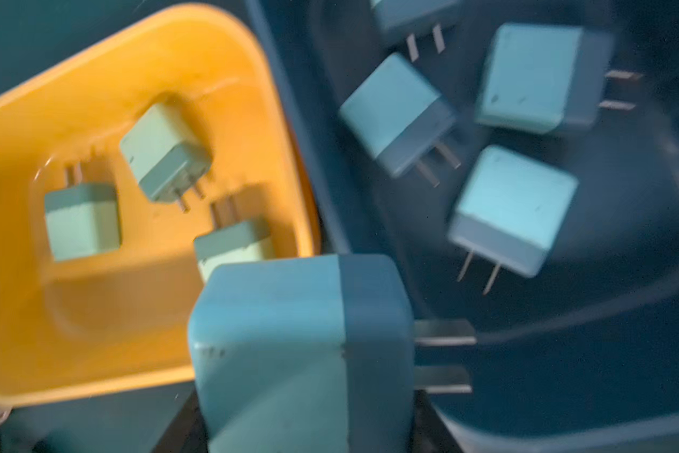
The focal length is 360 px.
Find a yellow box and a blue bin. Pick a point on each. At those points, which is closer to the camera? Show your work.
Yellow box: pixel (74, 328), depth ≈ 27.0 cm
Blue bin: pixel (653, 336), depth ≈ 15.4 cm
Compare the depths: 15.4 < 27.0
Closer to the camera: blue bin
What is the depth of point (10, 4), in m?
0.30
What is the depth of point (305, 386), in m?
0.07
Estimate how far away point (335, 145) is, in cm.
19.4
